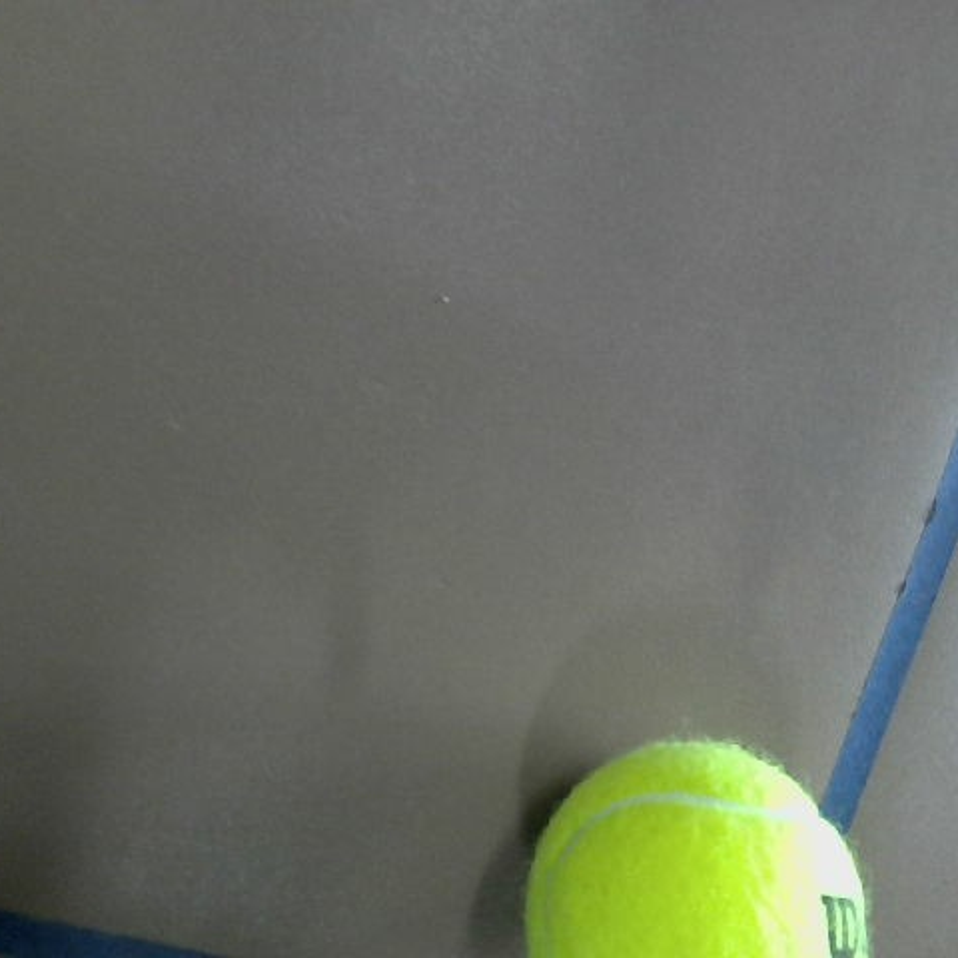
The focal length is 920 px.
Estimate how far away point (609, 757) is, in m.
0.221
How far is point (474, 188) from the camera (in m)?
0.203
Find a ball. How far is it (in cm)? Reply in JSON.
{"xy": [689, 849], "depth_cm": 16.8}
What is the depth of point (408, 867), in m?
0.213
